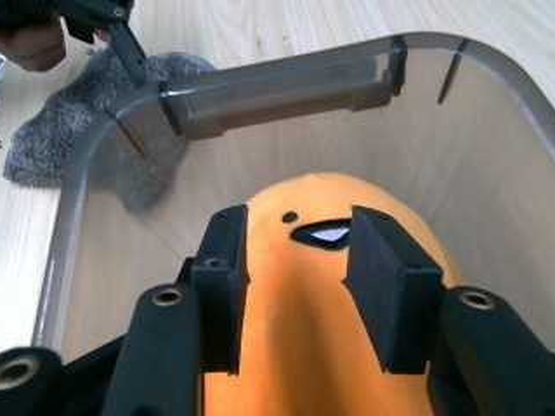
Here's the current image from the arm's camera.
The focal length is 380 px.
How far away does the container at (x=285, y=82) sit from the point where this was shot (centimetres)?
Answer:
15.1 cm.
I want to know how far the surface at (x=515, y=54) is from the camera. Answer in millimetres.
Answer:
310 mm.
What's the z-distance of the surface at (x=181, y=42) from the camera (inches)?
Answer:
14.3 in.
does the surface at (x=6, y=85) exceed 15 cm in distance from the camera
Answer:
Yes.
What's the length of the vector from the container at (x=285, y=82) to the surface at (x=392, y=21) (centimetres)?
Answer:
24.9 cm.
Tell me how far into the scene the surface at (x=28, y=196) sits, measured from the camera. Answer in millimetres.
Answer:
292 mm.
